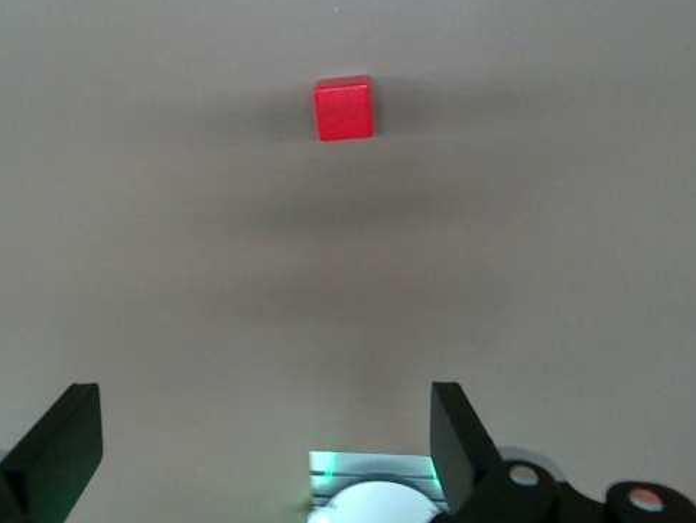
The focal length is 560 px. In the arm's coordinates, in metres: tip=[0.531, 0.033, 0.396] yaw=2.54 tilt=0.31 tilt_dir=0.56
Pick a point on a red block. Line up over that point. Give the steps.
Red block: pixel (344, 106)
Spot straight below the gripper: (338, 108)
Gap right in the picture ≈ 0.005 m
Gap up in the picture ≈ 0.002 m
Picture right, in the arm's axes = (cos(yaw), sin(yaw)) = (cos(2.54), sin(2.54)) = (-0.824, 0.566)
Picture up, in the arm's axes = (-sin(yaw), cos(yaw)) = (-0.566, -0.824)
Move = gap right * picture right + gap up * picture up = 0.005 * (-0.824, 0.566) + 0.002 * (-0.566, -0.824) = (-0.005, 0.001) m
Target = tip + move = (0.531, 0.033) + (-0.005, 0.001) = (0.526, 0.034) m
Distance to move = sqrt((-0.005)^2 + 0.001^2) = 0.005 m
Lined up already (within 0.02 m)? 0.005 < 0.02, so yes
